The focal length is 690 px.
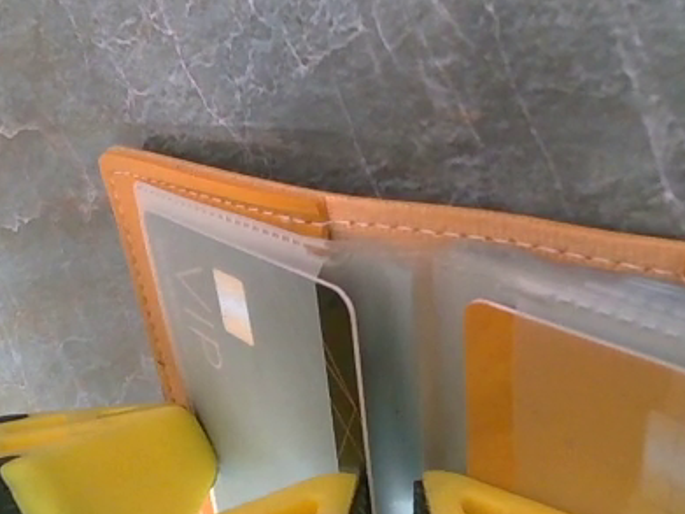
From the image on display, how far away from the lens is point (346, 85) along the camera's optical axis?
0.088 metres

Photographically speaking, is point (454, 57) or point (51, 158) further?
point (51, 158)

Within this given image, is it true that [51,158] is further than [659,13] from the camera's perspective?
Yes

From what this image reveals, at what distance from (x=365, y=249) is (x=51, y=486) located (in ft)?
0.199

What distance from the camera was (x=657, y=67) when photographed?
61mm

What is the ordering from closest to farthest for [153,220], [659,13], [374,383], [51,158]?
1. [659,13]
2. [374,383]
3. [153,220]
4. [51,158]

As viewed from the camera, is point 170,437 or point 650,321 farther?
point 170,437

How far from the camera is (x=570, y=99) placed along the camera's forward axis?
0.223ft

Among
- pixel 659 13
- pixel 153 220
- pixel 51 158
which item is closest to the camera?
pixel 659 13

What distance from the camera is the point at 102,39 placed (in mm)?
121

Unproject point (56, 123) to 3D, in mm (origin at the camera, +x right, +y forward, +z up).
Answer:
(-58, 144, 27)

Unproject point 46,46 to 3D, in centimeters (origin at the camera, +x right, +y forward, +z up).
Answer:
(-5.7, 13.5, 4.1)

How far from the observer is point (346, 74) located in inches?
3.42

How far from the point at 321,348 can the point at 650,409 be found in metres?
0.043

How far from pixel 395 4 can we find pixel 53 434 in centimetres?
9.2

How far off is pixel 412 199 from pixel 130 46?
0.060 meters

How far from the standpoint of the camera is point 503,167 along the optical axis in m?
0.076

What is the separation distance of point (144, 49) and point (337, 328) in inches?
2.36

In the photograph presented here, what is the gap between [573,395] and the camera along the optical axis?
6.9 cm

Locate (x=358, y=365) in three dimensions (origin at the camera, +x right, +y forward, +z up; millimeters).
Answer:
(2, 88, -14)

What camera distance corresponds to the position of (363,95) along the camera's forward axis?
0.283 feet

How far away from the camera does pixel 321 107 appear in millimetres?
92
